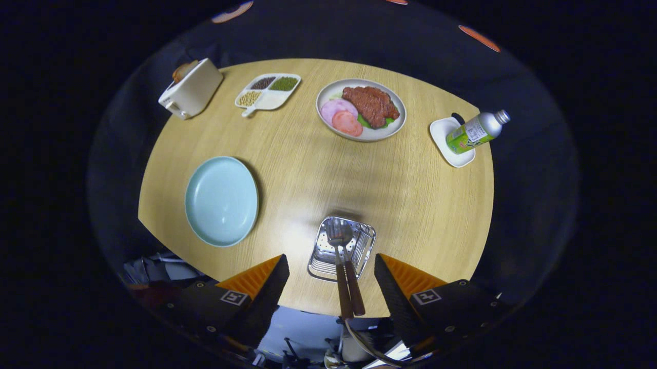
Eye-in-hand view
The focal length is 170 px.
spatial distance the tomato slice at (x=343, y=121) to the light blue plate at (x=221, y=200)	31.6 cm
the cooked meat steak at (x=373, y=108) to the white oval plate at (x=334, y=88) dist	11.6 cm
